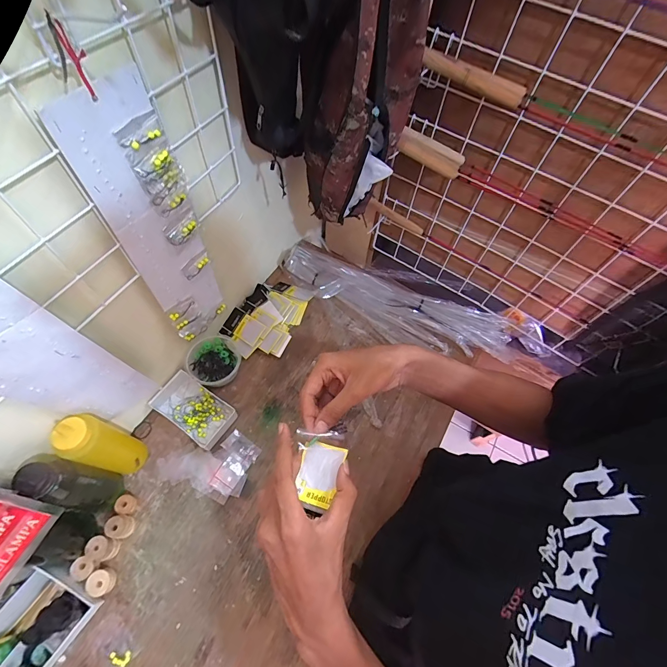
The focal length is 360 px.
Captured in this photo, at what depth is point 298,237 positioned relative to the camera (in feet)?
2.813

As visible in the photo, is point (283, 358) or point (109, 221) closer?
point (109, 221)

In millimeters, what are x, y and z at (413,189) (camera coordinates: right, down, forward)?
(154, -280, 691)

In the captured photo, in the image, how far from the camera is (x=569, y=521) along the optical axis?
27.8 cm

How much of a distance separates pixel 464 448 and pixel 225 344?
484mm

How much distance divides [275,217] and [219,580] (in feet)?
2.139

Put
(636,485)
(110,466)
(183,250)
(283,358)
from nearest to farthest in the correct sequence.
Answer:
(636,485)
(183,250)
(110,466)
(283,358)

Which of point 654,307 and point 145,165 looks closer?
point 145,165

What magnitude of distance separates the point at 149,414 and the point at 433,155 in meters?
0.672

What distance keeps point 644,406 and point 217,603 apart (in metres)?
0.608

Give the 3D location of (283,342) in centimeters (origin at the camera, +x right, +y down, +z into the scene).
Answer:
(-10.2, 1.9, 73.5)

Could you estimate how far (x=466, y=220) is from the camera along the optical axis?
686mm

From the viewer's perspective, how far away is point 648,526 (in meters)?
0.224

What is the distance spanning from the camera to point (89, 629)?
0.516 m

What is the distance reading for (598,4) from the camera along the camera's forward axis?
369 mm

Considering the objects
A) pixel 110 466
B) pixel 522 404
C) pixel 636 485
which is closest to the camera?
pixel 636 485

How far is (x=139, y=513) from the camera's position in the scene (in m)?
0.590

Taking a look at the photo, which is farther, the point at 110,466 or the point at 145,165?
the point at 110,466

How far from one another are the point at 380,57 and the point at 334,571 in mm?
571

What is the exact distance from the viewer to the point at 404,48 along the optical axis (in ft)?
1.389

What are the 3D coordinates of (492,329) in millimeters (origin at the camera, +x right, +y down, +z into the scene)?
(333, -7, 746)

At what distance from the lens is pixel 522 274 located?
0.698m

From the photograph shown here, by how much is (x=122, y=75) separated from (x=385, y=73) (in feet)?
1.004
